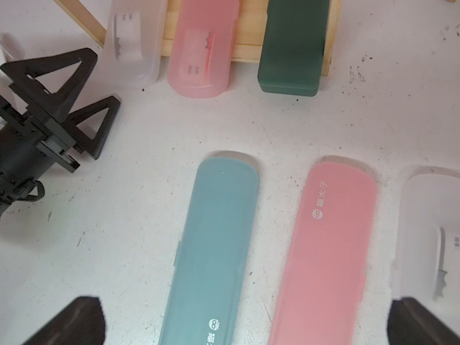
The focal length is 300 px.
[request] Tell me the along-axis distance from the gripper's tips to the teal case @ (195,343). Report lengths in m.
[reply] About 0.124 m.
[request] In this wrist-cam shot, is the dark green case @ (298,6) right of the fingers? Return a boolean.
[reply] True
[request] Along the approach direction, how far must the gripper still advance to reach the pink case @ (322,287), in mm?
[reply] About 146 mm.
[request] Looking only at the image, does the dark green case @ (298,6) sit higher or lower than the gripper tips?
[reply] Higher.
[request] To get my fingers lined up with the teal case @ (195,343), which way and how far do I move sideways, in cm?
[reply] Left: 5.7 cm.
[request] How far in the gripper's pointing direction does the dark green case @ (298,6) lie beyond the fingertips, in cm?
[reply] About 32.1 cm.
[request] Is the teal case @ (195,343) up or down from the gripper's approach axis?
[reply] Down.
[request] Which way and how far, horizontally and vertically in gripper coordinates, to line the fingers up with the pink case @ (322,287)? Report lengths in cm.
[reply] Right: 7.1 cm, down: 16.3 cm.
